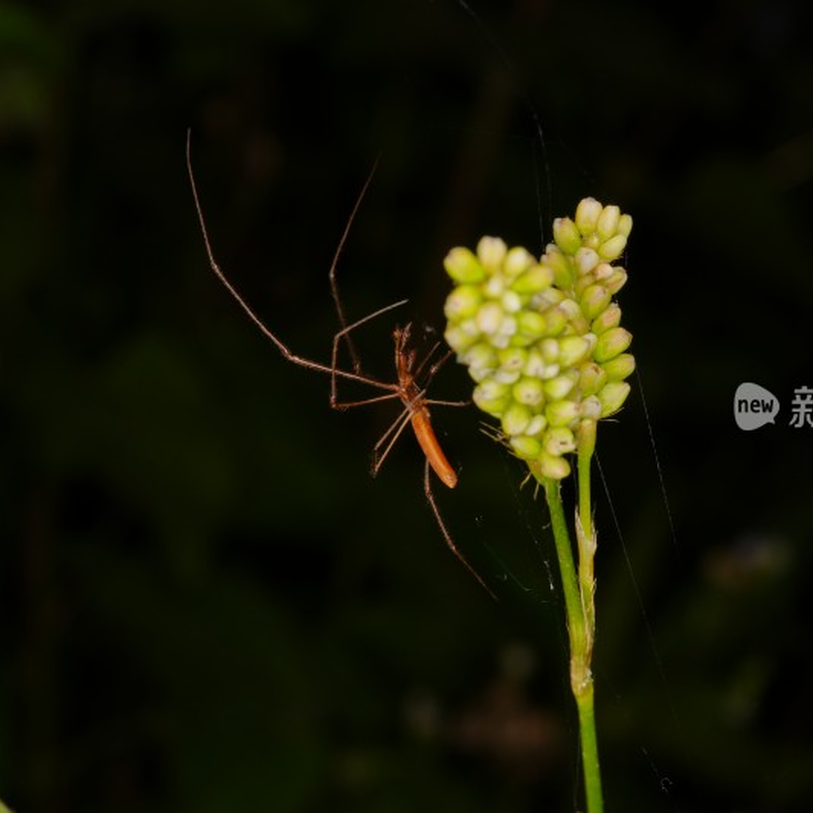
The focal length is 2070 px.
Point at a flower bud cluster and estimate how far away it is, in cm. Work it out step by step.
Location: (546, 333)
Endpoints: (537, 473), (559, 220)
Apparent span = √((559 − 537)² + (473 − 220)²) = 254 px
Physical span ≈ 1.6 cm
Distance = focal length × physical span / apparent span = 2070 × 1.6 / 254 = 13.0 cm
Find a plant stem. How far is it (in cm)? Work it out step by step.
Location: (580, 635)
Endpoints: (559, 482), (595, 812)
Apparent span = √((595 − 559)² + (812 − 482)²) = 332 px
Physical span ≈ 2.1 cm
Distance = focal length × physical span / apparent span = 2070 × 2.1 / 332 = 13.1 cm
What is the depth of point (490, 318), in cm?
12.9
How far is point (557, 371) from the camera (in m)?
0.13
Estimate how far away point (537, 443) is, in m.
0.14
